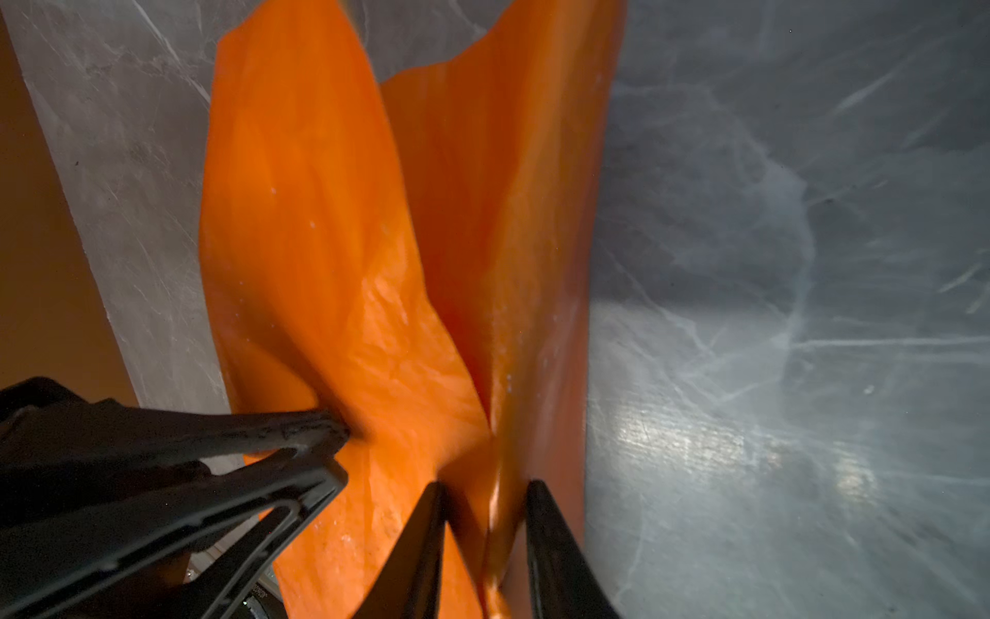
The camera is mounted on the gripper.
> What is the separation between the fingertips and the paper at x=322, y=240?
approx. 79 millimeters
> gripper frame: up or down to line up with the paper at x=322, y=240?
up
